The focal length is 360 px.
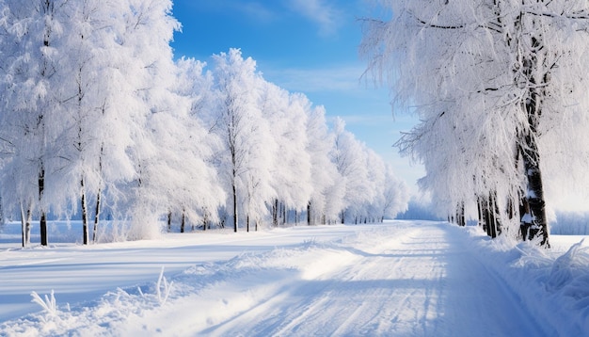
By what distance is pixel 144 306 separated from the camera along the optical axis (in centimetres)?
461

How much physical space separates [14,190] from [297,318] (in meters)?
14.2

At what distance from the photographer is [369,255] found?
11.8m

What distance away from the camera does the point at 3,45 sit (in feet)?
44.2

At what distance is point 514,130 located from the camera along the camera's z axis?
673 cm

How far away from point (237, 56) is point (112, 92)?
13646mm

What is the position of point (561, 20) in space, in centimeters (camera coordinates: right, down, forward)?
(358, -199, 486)

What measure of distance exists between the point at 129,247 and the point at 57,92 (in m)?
6.40

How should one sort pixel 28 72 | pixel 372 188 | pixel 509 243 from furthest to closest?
pixel 372 188 → pixel 28 72 → pixel 509 243

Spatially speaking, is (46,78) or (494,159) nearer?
(494,159)

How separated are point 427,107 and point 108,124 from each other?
36.9 ft

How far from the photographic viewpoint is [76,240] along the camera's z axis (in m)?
16.8

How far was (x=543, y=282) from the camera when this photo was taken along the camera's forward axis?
5023 mm

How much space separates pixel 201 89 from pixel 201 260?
65.0 ft

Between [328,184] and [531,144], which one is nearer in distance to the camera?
[531,144]

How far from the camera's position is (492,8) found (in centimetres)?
684

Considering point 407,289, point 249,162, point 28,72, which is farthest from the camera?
point 249,162

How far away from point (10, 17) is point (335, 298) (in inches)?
614

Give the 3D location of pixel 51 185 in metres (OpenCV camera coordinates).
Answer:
(-9.11, 0.65, 13.55)

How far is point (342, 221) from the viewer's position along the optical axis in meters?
61.5

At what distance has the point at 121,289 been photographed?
543 cm

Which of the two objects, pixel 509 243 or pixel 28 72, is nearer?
pixel 509 243

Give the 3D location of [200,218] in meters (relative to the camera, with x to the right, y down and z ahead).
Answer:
(-6.49, 3.49, 25.08)
